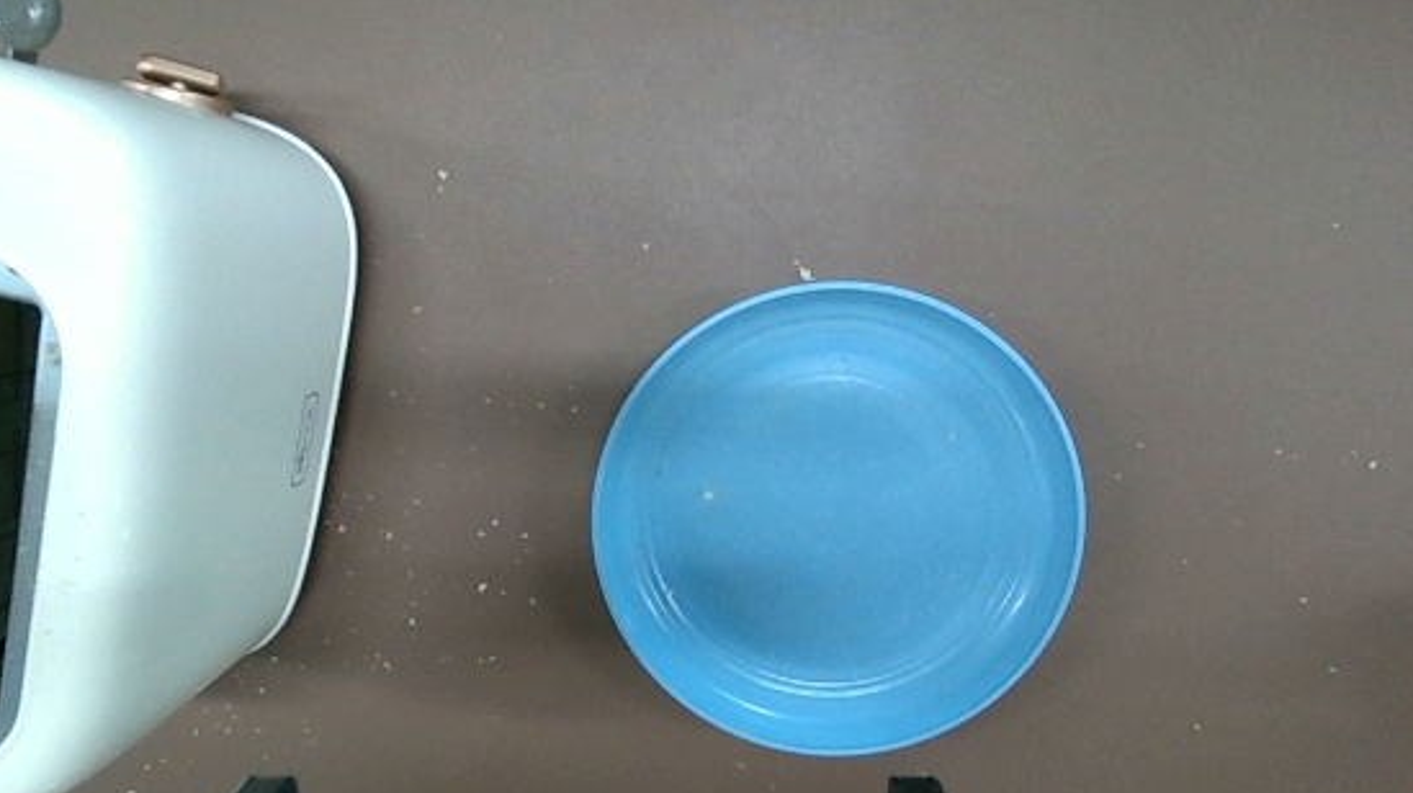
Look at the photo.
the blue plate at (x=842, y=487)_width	199 millimeters
